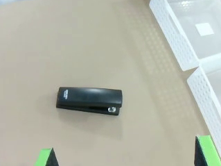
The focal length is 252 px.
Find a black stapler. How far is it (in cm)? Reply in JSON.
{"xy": [88, 101], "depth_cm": 42.7}
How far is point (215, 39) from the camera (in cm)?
62.8
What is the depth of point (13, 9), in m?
0.518
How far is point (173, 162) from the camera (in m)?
0.468
